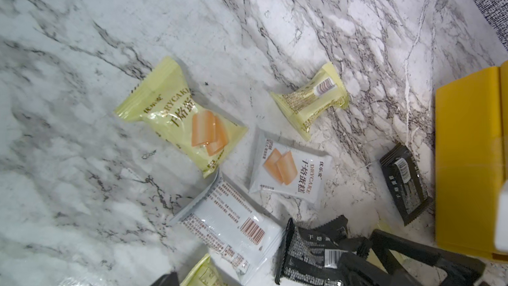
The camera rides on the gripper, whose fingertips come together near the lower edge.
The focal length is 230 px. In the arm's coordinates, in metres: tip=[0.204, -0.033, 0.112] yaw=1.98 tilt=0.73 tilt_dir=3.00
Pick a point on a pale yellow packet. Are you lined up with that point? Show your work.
Pale yellow packet: pixel (161, 104)
Going straight down, the gripper lands at: (232, 239)
Gap right in the image ≈ -0.056 m
Gap up in the image ≈ 0.091 m
Image right, in the arm's axes = (cos(yaw), sin(yaw)) = (cos(1.98), sin(1.98)) = (-0.398, 0.917)
Image up, in the arm's axes = (-sin(yaw), cos(yaw)) = (-0.917, -0.398)
Move = gap right * image right + gap up * image up = -0.056 * (-0.398, 0.917) + 0.091 * (-0.917, -0.398) = (-0.061, -0.088) m
Goal = tip + move = (0.204, -0.033) + (-0.061, -0.088) = (0.143, -0.121) m
Distance to move = sqrt((-0.061)^2 + (-0.088)^2) = 0.107 m
Lined up (within 0.02 m)? 0.107 >= 0.02, so no
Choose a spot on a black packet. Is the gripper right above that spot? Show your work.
Black packet: pixel (406, 184)
Going straight down, the gripper lands at: (232, 239)
Gap right in the image ≈ 0.193 m
Gap up in the image ≈ 0.041 m
Image right, in the arm's axes = (cos(yaw), sin(yaw)) = (cos(1.98), sin(1.98)) = (-0.398, 0.917)
Image up, in the arm's axes = (-sin(yaw), cos(yaw)) = (-0.917, -0.398)
Move = gap right * image right + gap up * image up = 0.193 * (-0.398, 0.917) + 0.041 * (-0.917, -0.398) = (-0.114, 0.161) m
Goal = tip + move = (0.204, -0.033) + (-0.114, 0.161) = (0.090, 0.128) m
Distance to move = sqrt((-0.114)^2 + 0.161^2) = 0.197 m
Lined up (within 0.02 m)? 0.197 >= 0.02, so no
